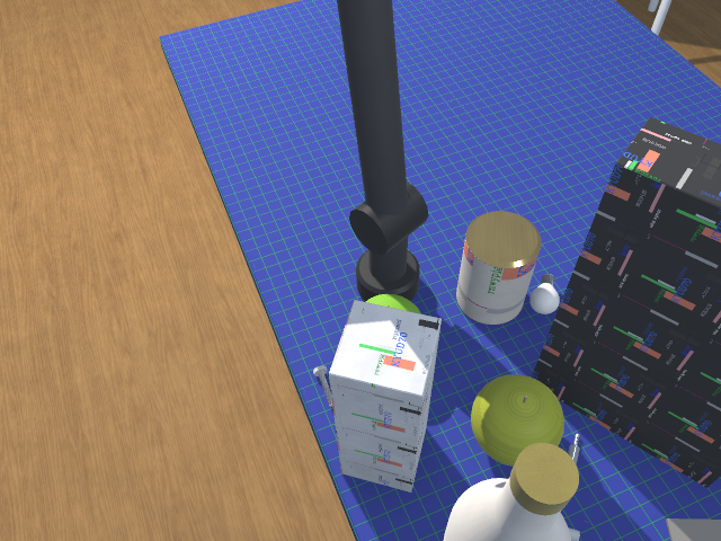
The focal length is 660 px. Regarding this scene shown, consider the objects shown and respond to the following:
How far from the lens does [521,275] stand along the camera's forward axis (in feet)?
2.126

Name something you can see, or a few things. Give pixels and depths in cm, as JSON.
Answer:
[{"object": "box", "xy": [694, 303], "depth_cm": 46.9}, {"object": "can", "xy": [497, 266], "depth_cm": 63.4}, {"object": "bulb", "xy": [545, 295], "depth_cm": 70.4}]

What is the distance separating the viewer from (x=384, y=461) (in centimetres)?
56.7

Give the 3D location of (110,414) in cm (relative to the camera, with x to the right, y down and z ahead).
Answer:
(-59.2, 34.1, 154.2)

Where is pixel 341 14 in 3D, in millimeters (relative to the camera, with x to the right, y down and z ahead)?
(-14, -192, 492)

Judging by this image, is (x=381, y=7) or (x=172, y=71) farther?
(x=172, y=71)

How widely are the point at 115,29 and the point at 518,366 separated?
93.00 inches

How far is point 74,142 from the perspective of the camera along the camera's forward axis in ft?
6.961

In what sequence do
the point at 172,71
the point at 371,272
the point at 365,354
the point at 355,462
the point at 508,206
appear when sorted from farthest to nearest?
the point at 172,71 → the point at 508,206 → the point at 371,272 → the point at 355,462 → the point at 365,354

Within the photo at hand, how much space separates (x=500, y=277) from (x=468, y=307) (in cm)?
7.5

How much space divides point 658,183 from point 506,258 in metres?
0.225

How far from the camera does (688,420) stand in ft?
1.835

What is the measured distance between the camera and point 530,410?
1.889 ft

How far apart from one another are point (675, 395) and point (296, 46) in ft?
2.499

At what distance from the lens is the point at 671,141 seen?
0.440 metres

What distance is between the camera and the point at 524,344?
704 mm

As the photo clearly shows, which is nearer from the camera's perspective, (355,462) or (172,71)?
(355,462)

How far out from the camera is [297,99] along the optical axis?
0.959m
